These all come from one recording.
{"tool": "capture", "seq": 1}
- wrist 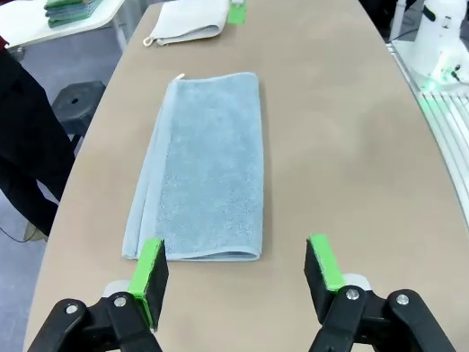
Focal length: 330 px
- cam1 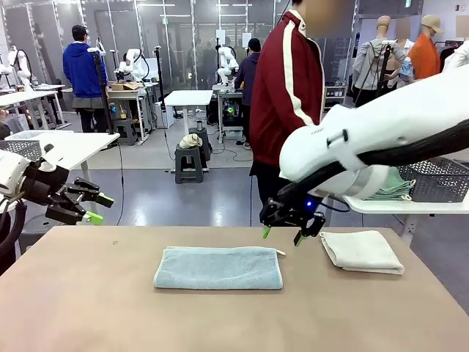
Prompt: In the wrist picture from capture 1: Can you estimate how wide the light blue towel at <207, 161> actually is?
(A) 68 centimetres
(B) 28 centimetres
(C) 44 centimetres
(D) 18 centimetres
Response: D

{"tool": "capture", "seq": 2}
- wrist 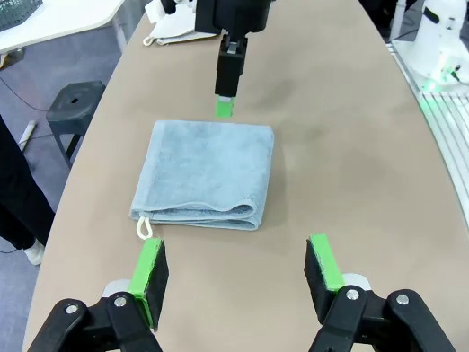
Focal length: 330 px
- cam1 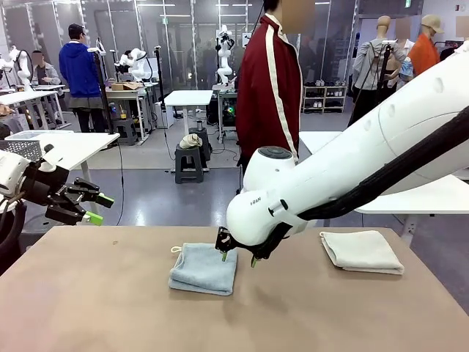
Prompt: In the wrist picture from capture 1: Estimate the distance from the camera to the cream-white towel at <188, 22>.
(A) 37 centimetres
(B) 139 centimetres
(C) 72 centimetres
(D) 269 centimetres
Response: C

